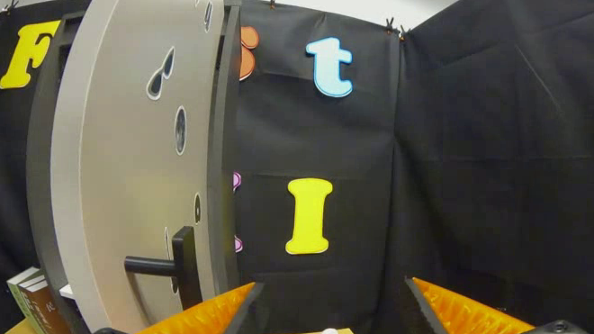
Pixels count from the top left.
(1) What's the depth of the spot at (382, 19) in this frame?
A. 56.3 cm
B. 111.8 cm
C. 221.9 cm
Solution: B.
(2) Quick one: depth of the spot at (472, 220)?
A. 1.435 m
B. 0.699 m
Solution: B.
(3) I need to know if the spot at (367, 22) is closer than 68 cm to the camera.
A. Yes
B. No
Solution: B.
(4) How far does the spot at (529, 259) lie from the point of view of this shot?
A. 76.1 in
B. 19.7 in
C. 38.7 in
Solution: B.
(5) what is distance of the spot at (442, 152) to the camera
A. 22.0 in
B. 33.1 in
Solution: B.
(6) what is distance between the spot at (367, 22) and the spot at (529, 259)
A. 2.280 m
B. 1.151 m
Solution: B.
